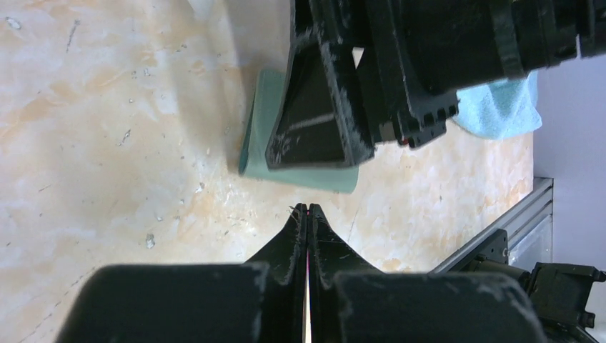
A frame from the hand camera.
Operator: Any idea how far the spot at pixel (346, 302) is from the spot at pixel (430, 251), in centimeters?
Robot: About 38.0 cm.
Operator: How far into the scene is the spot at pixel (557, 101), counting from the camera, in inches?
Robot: About 21.5 in.
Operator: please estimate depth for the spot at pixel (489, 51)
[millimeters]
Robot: About 120 mm.
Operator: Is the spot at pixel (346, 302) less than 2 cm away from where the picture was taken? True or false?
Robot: False.
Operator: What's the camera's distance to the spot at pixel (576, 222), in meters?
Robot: About 0.591 m.
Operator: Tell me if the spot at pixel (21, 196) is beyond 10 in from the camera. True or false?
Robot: False.
